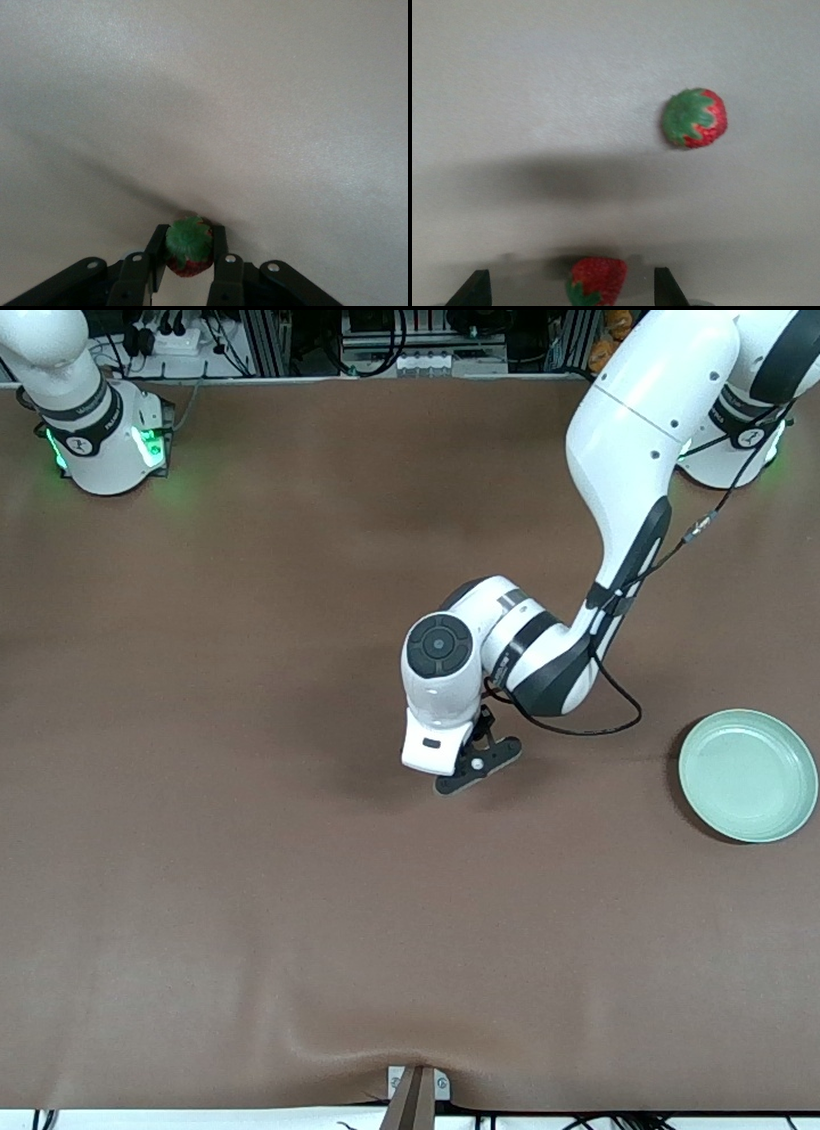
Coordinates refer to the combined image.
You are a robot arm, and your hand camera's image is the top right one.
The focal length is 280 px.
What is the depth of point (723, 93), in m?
0.155
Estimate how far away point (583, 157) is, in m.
0.162
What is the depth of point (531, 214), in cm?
16.7
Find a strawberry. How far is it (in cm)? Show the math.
Location: (597, 283)
Edge pixels: (569, 276), (619, 293)
Span in pixels = √((619 − 569)² + (293 − 276)²) = 53 px
Physical span ≈ 3.0 cm
Depth = focal length × physical span / span in pixels = 280 × 3.0 / 53 = 15.8 cm
